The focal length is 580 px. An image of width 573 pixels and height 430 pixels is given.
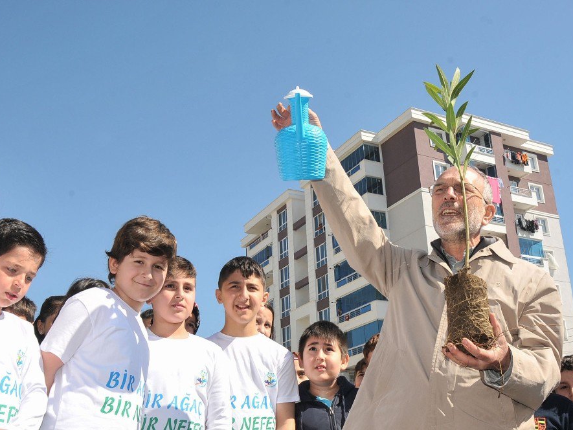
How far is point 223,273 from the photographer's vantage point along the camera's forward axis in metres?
4.25

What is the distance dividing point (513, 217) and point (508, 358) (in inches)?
1225

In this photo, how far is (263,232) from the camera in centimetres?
4355

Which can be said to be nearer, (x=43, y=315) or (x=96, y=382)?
(x=96, y=382)

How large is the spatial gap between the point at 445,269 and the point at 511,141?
109 feet

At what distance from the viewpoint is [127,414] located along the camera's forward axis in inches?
109

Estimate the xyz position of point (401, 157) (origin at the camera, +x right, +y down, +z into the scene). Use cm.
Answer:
(620, -312, 3128)

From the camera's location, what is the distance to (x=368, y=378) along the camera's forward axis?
2.77 meters

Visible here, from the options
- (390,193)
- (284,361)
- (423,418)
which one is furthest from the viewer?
(390,193)

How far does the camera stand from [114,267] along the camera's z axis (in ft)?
10.6

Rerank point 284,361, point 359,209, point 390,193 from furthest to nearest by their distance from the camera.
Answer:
point 390,193 > point 284,361 > point 359,209

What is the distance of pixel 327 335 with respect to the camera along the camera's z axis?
4.54m

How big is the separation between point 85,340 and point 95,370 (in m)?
0.16

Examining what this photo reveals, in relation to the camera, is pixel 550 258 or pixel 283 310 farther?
pixel 283 310

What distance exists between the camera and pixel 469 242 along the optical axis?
2854 millimetres

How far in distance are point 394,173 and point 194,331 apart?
91.1 feet

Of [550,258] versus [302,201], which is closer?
[550,258]

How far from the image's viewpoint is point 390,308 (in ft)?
9.62

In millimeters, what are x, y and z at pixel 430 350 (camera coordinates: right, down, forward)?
(646, 607, 2617)

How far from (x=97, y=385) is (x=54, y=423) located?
0.24 meters

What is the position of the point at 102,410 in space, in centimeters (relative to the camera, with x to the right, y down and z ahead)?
(-85, 90, 268)

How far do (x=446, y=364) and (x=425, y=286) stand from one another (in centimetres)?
42

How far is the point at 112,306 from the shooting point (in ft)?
9.59
